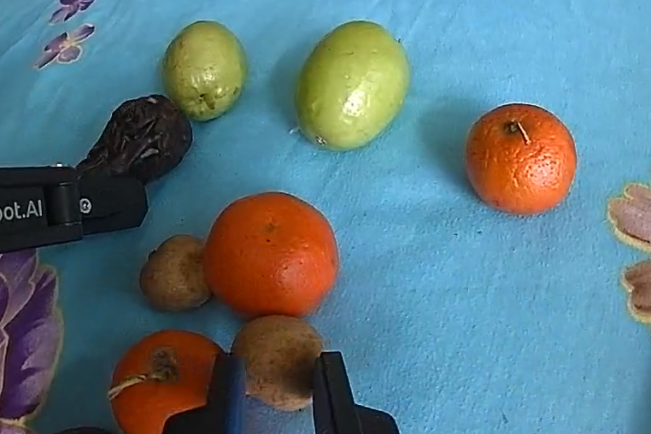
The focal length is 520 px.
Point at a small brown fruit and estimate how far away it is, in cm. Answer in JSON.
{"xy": [277, 358], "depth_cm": 12.9}
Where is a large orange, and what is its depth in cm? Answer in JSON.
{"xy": [271, 255], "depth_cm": 14.0}
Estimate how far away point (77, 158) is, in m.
0.232
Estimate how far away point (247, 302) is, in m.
0.144
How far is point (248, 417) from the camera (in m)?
0.139
